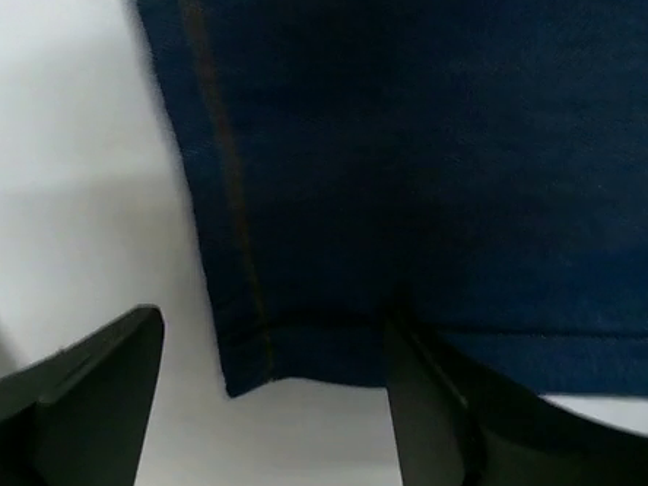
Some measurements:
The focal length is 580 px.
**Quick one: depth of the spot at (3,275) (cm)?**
Its depth is about 16.0 cm.

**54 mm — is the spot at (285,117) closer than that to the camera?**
No

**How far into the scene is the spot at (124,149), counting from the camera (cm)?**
Roughly 13.3 cm from the viewpoint.

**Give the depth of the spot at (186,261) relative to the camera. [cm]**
Roughly 14.8 cm.

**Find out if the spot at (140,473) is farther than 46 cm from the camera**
No

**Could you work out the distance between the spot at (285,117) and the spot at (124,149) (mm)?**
Just about 40 mm.

